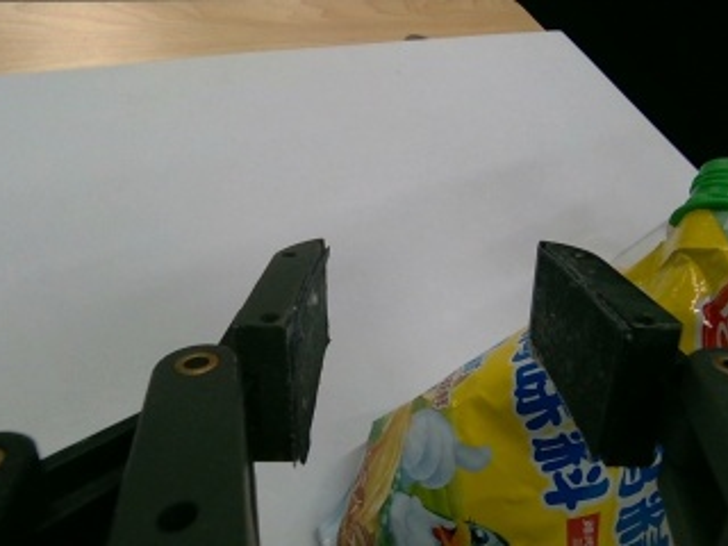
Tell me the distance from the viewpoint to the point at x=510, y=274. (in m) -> 0.349 meters
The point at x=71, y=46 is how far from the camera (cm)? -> 33.5 centimeters
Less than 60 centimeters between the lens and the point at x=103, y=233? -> Yes
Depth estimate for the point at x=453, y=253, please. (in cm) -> 33.9 centimeters
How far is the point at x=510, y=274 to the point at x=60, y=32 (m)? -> 0.350 meters
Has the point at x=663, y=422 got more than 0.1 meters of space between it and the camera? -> No
